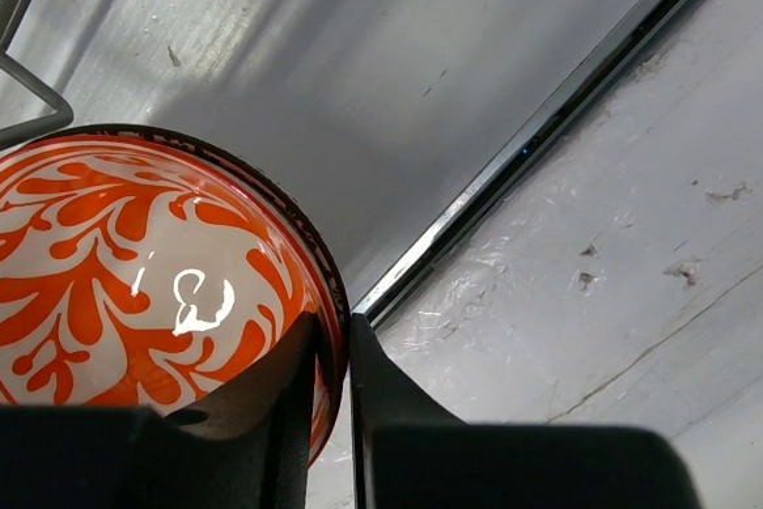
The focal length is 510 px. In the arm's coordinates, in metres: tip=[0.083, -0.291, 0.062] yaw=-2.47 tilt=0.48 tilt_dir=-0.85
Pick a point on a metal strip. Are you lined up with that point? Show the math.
Metal strip: at (539, 128)
Where the gripper would land: (344, 251)
Gap right in the image ≈ 0.069 m
Gap up in the image ≈ 0.048 m
Image right, in the arm's axes = (cos(yaw), sin(yaw)) = (cos(-2.47), sin(-2.47)) = (-0.783, -0.622)
Image up, in the arm's axes = (-sin(yaw), cos(yaw)) = (0.622, -0.783)
Move = gap right · image right + gap up · image up = 0.069 · (-0.783, -0.622) + 0.048 · (0.622, -0.783) = (-0.024, -0.081) m
New position = tip + move = (0.083, -0.291) + (-0.024, -0.081) = (0.059, -0.372) m
Distance to move = √((-0.024)² + (-0.081)²) = 0.084 m
Lined up (within 0.02 m)? 0.084 ≥ 0.02, so no
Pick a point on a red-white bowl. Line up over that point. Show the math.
Red-white bowl: at (107, 285)
Where the gripper would land: (344, 251)
Gap right in the image ≈ -0.070 m
Gap up in the image ≈ 0.006 m, ignoring height (the point only appears below the landing spot because of the viewpoint)
Image right, in the arm's axes = (cos(yaw), sin(yaw)) = (cos(-2.47), sin(-2.47)) = (-0.783, -0.622)
Image up, in the arm's axes = (-sin(yaw), cos(yaw)) = (0.622, -0.783)
Move = gap right · image right + gap up · image up = -0.070 · (-0.783, -0.622) + 0.006 · (0.622, -0.783) = (0.059, 0.039) m
New position = tip + move = (0.083, -0.291) + (0.059, 0.039) = (0.142, -0.252) m
Distance to move = √(0.059² + 0.039²) = 0.071 m
Lined up before moving (within 0.02 m)? 0.071 ≥ 0.02, so no
